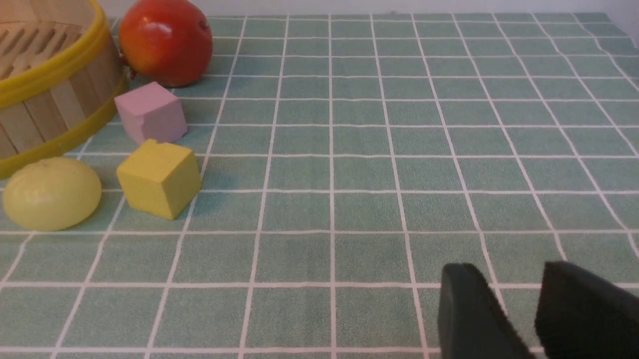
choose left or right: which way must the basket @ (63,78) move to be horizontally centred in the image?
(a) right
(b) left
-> a
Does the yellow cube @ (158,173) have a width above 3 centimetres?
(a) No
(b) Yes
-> b
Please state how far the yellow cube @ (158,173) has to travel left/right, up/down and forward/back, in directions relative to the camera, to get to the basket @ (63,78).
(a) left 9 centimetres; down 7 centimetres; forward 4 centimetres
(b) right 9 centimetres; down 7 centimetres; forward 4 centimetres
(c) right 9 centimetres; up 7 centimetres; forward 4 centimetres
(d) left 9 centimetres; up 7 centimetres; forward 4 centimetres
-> d
